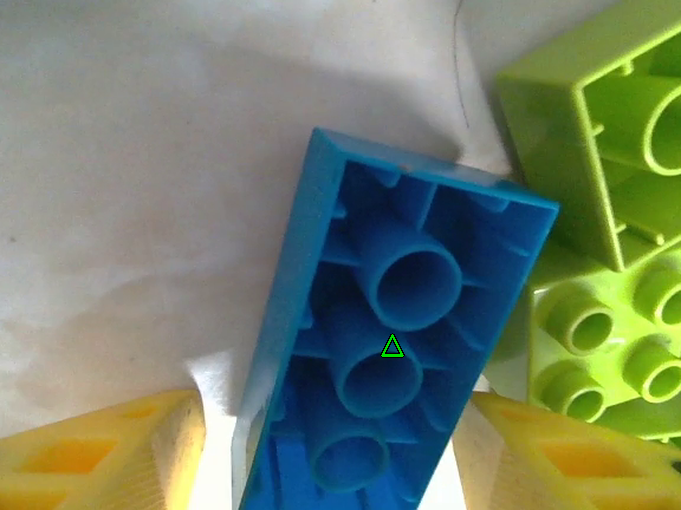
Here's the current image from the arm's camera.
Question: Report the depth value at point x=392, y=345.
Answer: It's 7 cm away.

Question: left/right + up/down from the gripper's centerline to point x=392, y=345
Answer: 1 cm to the right and 3 cm up, then it's aligned.

